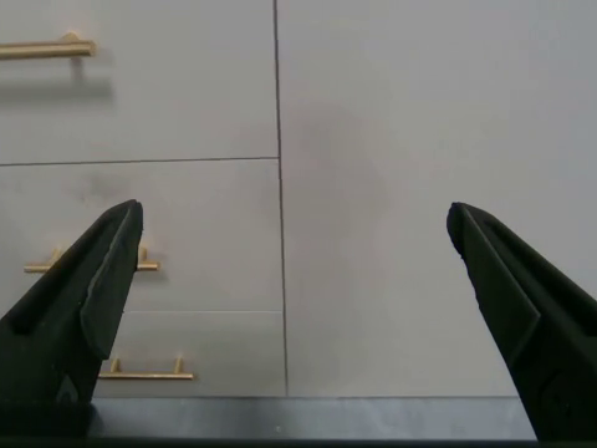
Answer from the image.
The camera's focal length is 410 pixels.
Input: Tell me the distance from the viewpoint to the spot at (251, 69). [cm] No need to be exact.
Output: Estimated at 34 cm.
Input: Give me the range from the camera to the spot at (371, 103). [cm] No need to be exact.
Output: Maybe 38 cm.
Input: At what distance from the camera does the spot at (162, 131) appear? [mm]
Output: I'd say 374 mm.
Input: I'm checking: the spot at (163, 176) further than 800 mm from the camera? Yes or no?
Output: no
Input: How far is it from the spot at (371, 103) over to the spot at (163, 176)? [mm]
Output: About 216 mm.
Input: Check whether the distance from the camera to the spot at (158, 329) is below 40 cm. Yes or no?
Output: no
